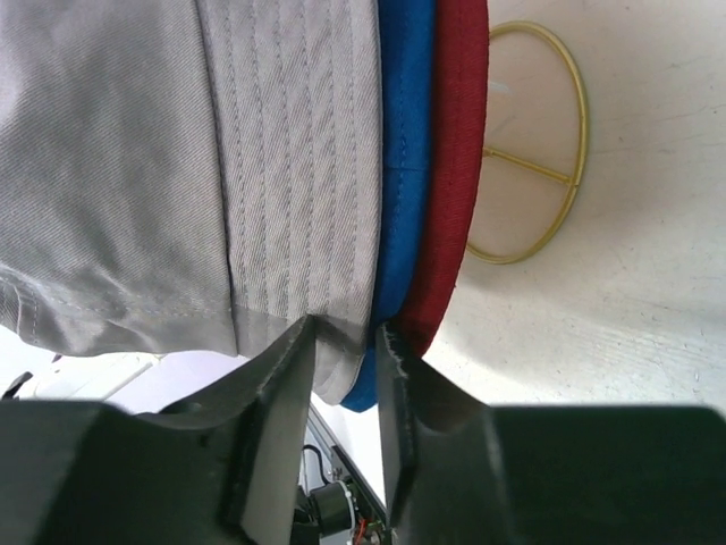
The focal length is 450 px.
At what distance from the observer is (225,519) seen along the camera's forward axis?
0.060m

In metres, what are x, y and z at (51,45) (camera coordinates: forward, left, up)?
(0.118, 0.084, 0.063)

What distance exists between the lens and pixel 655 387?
20.2cm

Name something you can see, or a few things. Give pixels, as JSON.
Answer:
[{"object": "wire stand", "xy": [533, 170]}]

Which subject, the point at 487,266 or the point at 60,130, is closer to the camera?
the point at 60,130

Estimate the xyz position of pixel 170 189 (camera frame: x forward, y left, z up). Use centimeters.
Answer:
(13.1, 5.7, 2.7)

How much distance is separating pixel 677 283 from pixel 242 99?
0.187 metres

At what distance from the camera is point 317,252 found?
0.134 metres

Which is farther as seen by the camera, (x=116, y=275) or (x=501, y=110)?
(x=501, y=110)

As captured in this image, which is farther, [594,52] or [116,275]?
[594,52]

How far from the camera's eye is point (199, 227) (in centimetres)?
13.4

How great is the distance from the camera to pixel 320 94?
0.116 meters

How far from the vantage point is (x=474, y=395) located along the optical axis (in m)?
0.335

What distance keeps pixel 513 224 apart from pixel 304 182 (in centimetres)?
18.7

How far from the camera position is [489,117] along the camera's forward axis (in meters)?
0.286

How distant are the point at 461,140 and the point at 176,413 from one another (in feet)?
0.312

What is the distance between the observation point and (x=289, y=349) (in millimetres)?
112

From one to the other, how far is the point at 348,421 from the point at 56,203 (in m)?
0.554
